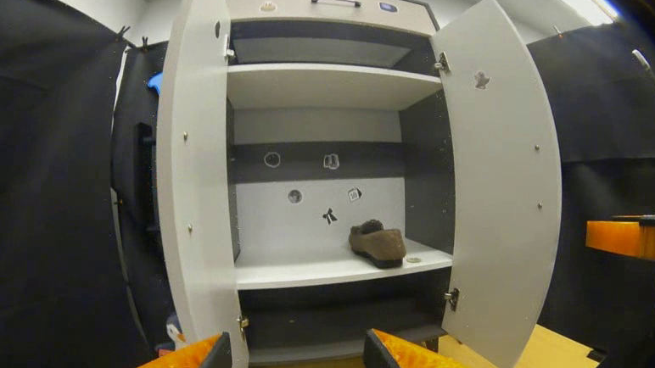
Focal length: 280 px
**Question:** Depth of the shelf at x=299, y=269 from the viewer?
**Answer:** 19.8 inches

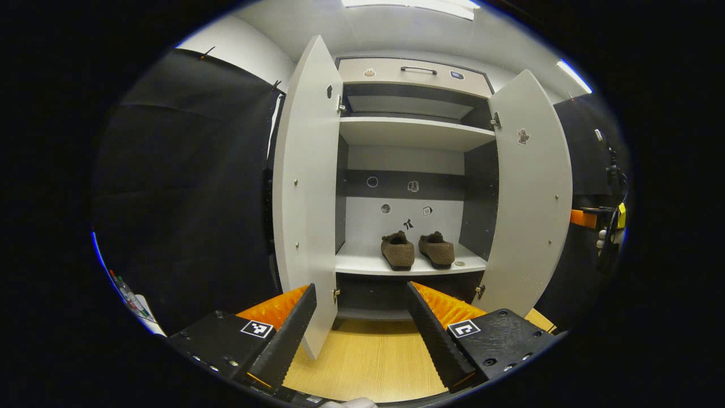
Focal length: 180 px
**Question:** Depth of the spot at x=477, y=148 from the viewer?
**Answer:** 20.6 inches

